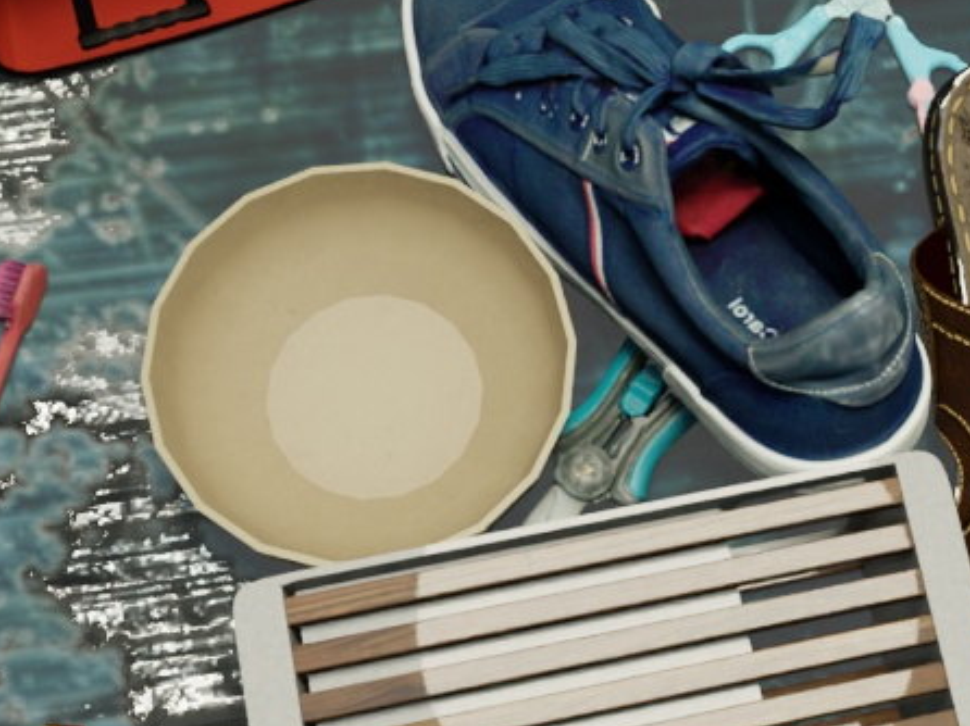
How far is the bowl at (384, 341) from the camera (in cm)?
73.2
